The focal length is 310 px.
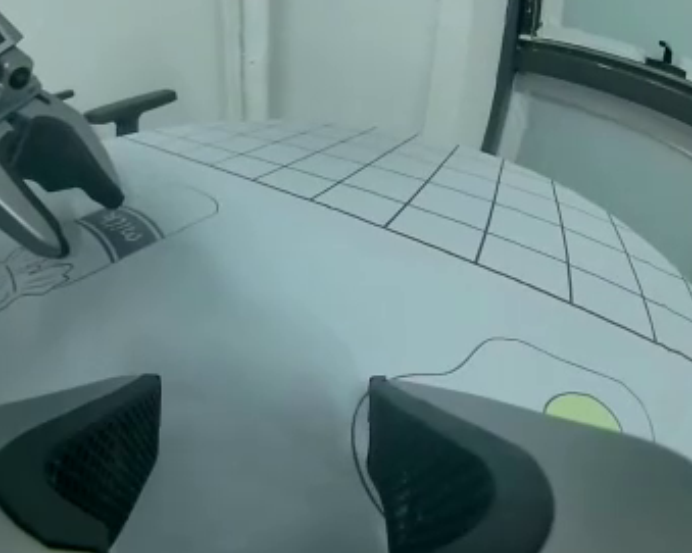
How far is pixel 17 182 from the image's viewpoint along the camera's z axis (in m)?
0.111

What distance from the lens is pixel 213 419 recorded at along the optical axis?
112 mm

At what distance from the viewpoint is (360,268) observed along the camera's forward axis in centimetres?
19.7

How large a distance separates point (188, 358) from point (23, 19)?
1.370m

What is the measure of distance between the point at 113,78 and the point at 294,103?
2.456ft

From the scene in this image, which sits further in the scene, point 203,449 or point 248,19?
point 248,19

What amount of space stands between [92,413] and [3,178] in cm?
17.0

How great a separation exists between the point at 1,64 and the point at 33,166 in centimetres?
9.0

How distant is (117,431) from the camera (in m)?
0.060

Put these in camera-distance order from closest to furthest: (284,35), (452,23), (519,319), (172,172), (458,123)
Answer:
(519,319), (172,172), (452,23), (458,123), (284,35)

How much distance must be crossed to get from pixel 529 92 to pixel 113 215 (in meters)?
1.130

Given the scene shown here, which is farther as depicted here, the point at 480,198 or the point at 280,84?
the point at 280,84

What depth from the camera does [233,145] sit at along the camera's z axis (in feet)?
1.165

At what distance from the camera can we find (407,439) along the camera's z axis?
81 mm

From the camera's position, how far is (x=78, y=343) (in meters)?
0.117

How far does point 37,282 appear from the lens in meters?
0.134

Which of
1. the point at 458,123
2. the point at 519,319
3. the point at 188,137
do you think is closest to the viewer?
the point at 519,319

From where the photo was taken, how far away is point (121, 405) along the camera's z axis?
6.4 centimetres

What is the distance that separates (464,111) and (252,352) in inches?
33.44

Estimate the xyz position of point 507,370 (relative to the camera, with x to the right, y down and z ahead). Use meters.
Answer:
(0.080, 0.047, 0.153)

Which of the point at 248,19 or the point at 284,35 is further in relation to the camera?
the point at 284,35

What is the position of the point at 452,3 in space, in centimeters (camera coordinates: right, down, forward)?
(29.7, -62.5, 57.9)

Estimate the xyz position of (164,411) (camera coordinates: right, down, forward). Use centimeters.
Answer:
(-7.0, 5.8, 10.8)
